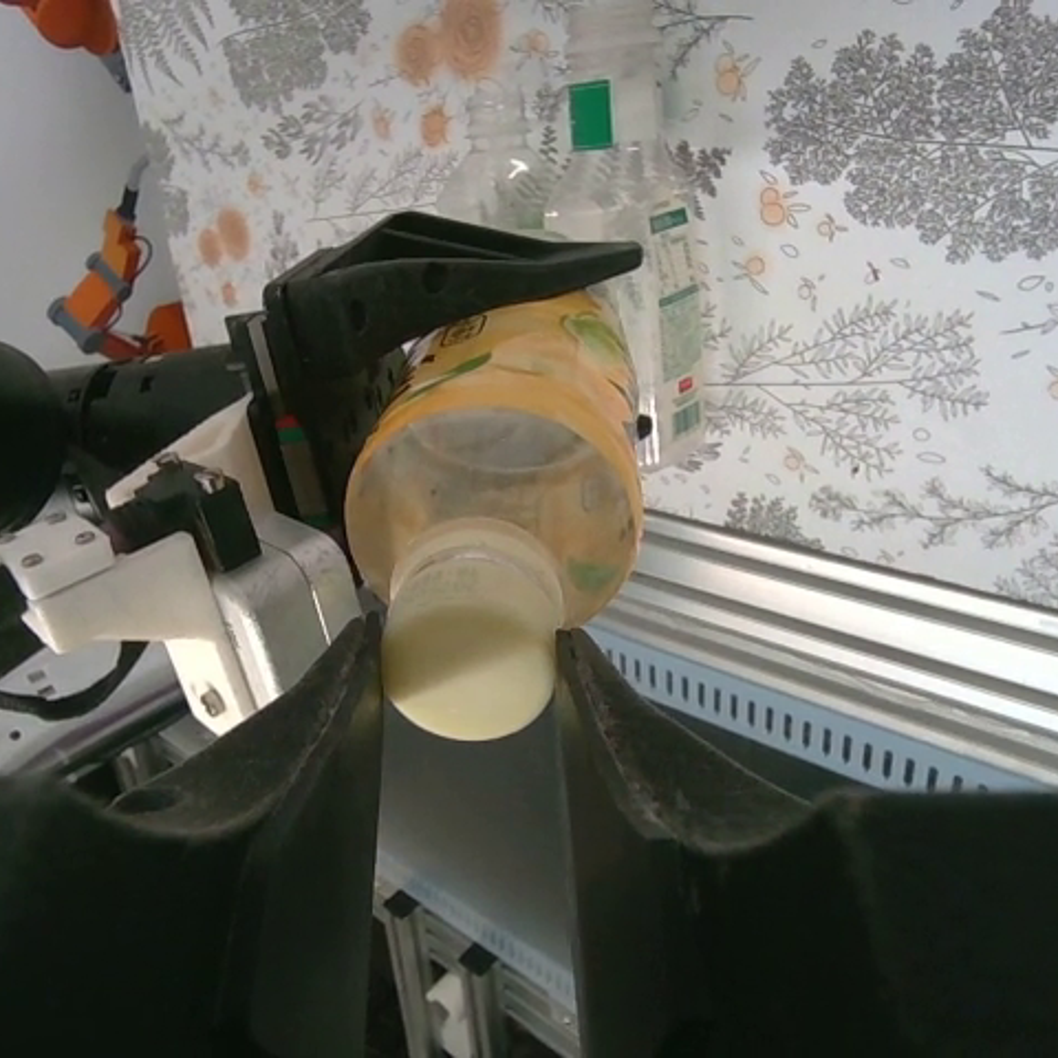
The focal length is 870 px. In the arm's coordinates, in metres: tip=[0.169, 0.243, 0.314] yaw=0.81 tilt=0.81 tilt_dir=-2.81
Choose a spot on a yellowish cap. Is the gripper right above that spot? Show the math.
Yellowish cap: at (466, 662)
Where the gripper would land: (472, 637)
Gap right in the picture ≈ 0.008 m
Gap up in the picture ≈ 0.003 m
Picture right, in the arm's axes = (cos(yaw), sin(yaw)) = (cos(0.81), sin(0.81)) = (0.689, 0.724)
Picture up, in the arm's axes = (-sin(yaw), cos(yaw)) = (-0.724, 0.689)
Move = gap right × picture right + gap up × picture up = 0.008 × (0.689, 0.724) + 0.003 × (-0.724, 0.689) = (0.003, 0.008) m
Target = tip + move = (0.169, 0.243) + (0.003, 0.008) = (0.172, 0.251) m
Length of the move = √(0.003² + 0.008²) = 0.009 m
Lined up (within 0.02 m)? 0.009 < 0.02, so yes
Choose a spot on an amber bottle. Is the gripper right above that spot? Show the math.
Amber bottle: at (512, 430)
Where the gripper would land: (472, 637)
Gap right in the picture ≈ -0.019 m, ignoring height (the point only appears right of the landing spot because of the viewpoint)
Gap up in the picture ≈ 0.022 m
Picture right, in the arm's axes = (cos(yaw), sin(yaw)) = (cos(0.81), sin(0.81)) = (0.689, 0.724)
Picture up, in the arm's axes = (-sin(yaw), cos(yaw)) = (-0.724, 0.689)
Move = gap right × picture right + gap up × picture up = -0.019 × (0.689, 0.724) + 0.022 × (-0.724, 0.689) = (-0.029, 0.001) m
Target = tip + move = (0.169, 0.243) + (-0.029, 0.001) = (0.140, 0.244) m
Length of the move = √((-0.029)² + 0.001²) = 0.029 m
Lined up (within 0.02 m)? 0.029 ≥ 0.02, so no
